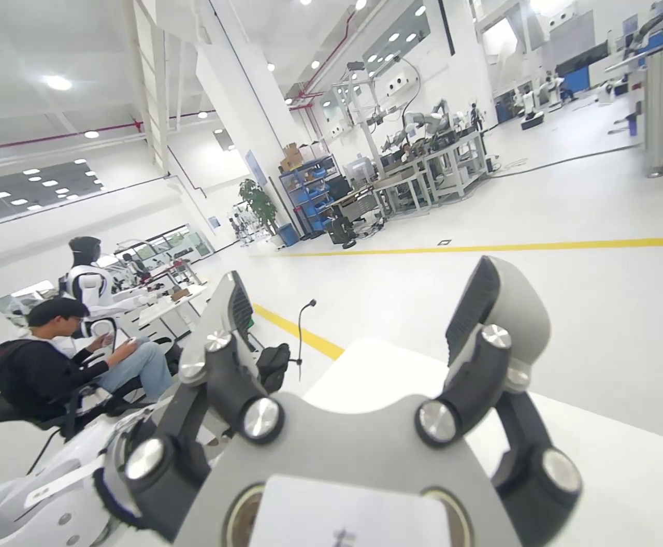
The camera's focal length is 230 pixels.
Tell me the distance from the viewpoint to point x=430, y=361.
=> About 0.47 m
distance from camera to point x=306, y=109?
=> About 7.09 m
Is point x=144, y=316 further back in the scene than point x=531, y=329? Write 1 for yes and 0 for no.
=> 1
camera distance: point x=243, y=405 less than point x=106, y=143? Write 1 for yes and 0 for no.
=> 1
How far from the camera would you say point x=166, y=317 is?
=> About 2.79 m
Distance of point x=306, y=109 relative to point x=166, y=317?
=> About 6.85 m
Point x=144, y=316 and point x=243, y=405: distance?
=> About 2.87 m
